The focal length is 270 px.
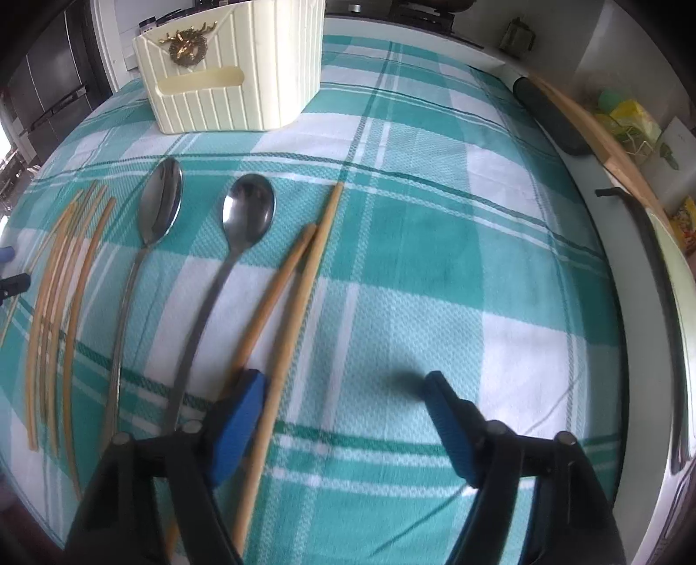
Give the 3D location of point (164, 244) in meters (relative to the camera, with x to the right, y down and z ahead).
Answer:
(-0.116, -0.037, 0.143)

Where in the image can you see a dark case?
(548, 117)

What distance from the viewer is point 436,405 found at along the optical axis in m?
0.099

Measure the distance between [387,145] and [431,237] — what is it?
9.8cm

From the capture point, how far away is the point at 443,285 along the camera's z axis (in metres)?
0.146

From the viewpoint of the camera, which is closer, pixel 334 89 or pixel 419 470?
pixel 419 470

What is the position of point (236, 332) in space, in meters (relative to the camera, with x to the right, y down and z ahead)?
(-0.054, 0.016, 0.127)

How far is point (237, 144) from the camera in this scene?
185 mm

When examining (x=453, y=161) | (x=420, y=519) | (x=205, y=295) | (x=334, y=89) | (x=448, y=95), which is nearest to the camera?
(x=420, y=519)

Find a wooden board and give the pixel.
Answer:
[609,147]

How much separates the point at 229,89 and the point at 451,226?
20.5cm

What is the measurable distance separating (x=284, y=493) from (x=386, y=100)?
0.348 m

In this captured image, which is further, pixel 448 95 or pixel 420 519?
pixel 448 95

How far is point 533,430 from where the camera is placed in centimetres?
11.4

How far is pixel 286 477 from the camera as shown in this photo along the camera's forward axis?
0.102 meters

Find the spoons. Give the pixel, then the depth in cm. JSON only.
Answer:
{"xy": [247, 213], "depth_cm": 13.7}

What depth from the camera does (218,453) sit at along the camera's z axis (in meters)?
0.062

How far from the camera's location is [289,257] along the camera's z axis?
0.142m

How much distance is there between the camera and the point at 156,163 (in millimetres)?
174

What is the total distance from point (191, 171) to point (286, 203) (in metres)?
0.094

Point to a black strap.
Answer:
(660, 278)
